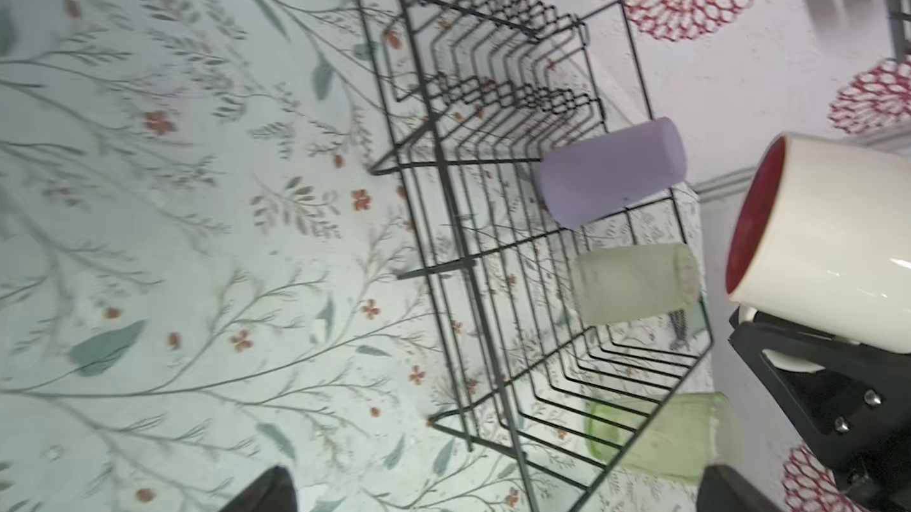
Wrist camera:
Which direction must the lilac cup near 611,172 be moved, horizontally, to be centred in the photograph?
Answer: Left.
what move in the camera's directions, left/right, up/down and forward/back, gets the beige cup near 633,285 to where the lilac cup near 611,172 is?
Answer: 0.024 m left / 0.105 m up / 0.007 m back.
